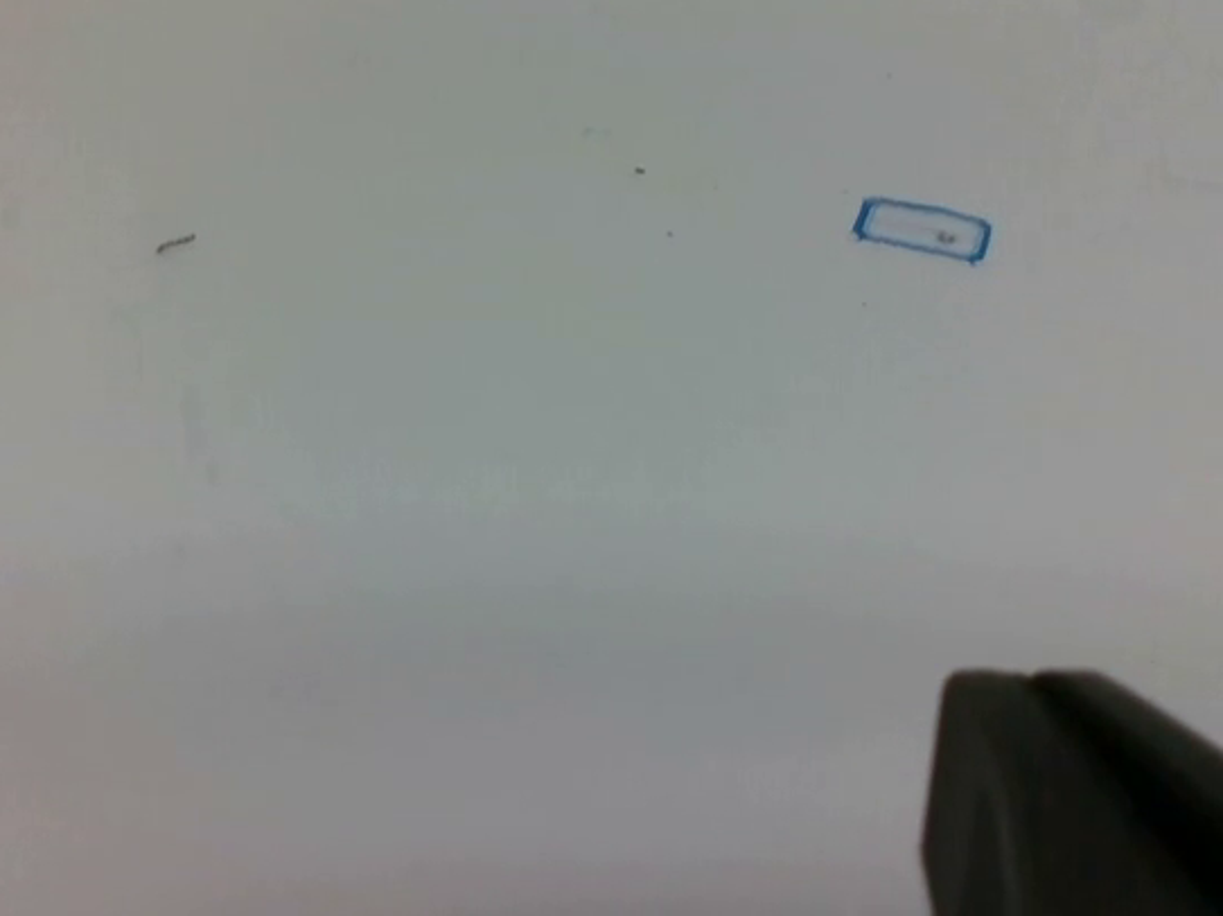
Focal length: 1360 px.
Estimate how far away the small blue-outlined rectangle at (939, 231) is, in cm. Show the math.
Actual span ≈ 3.5 cm
Endpoints: (861, 214), (989, 242)
Apparent span = √((989 - 861)² + (242 - 214)²) = 131 px
Depth = focal length · actual span / apparent span = 1360 · 3.5 / 131 = 36.3 cm
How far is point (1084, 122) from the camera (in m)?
0.423
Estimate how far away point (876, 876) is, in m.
0.247
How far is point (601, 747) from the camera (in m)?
0.267
